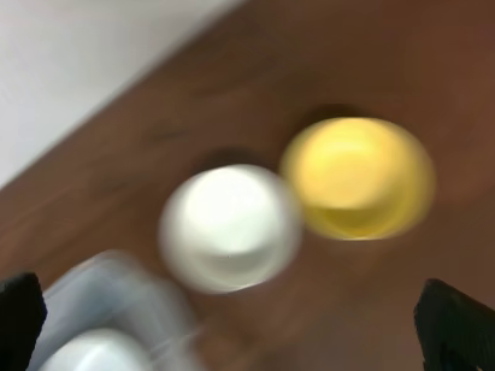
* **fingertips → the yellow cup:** 341 millimetres
